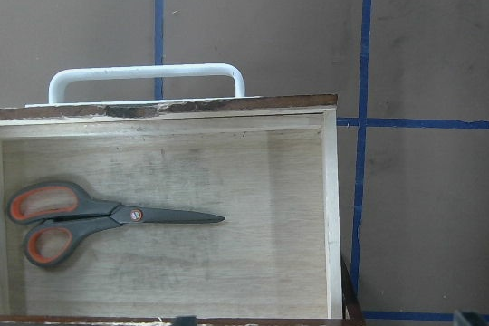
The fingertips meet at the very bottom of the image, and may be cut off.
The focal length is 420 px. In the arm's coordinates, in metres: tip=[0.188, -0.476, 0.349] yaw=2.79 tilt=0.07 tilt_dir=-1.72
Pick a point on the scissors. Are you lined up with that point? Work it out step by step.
Scissors: at (67, 214)
Spot straight below the gripper: (310, 224)
Gap right in the picture ≈ -0.219 m
Gap up in the picture ≈ 0.014 m
Picture right, in the arm's axes = (cos(yaw), sin(yaw)) = (cos(2.79), sin(2.79)) = (-0.939, 0.344)
Picture up, in the arm's axes = (-sin(yaw), cos(yaw)) = (-0.344, -0.939)
Move = gap right × picture right + gap up × picture up = -0.219 × (-0.939, 0.344) + 0.014 × (-0.344, -0.939) = (0.201, -0.088) m
Target = tip + move = (0.188, -0.476) + (0.201, -0.088) = (0.389, -0.564) m
Distance to move = √(0.201² + (-0.088)²) = 0.219 m
Lined up (within 0.02 m)? 0.219 ≥ 0.02, so no
